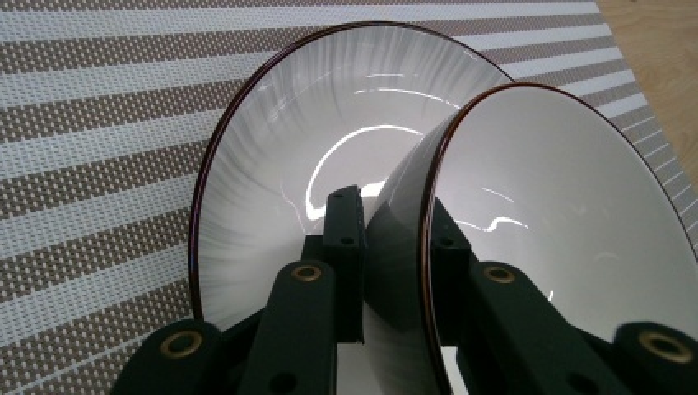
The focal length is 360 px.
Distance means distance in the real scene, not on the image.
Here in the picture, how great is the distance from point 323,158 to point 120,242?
7.5 centimetres

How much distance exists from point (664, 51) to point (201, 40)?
43.4 centimetres

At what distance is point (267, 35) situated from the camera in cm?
15.7

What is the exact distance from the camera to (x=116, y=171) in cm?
11.7

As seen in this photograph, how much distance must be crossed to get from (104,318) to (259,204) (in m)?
0.056

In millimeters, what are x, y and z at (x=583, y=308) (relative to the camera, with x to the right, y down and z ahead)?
(107, 51, 162)

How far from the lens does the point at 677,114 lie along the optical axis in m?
0.324

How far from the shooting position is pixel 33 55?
0.379ft

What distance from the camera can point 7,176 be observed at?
104mm

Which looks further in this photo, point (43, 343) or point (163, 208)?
point (163, 208)

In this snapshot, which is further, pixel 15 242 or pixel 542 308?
pixel 15 242

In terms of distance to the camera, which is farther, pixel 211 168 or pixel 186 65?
pixel 186 65

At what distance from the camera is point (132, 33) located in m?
0.131

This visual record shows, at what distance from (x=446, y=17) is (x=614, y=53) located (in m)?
0.189

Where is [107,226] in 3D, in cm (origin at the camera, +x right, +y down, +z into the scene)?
(-7.6, 0.9, 11.1)

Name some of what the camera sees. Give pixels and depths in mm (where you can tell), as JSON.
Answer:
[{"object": "plate", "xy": [272, 165], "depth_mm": 129}, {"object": "bowl", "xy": [558, 223]}]

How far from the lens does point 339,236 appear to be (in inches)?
3.26

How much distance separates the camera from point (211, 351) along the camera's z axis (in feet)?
0.181
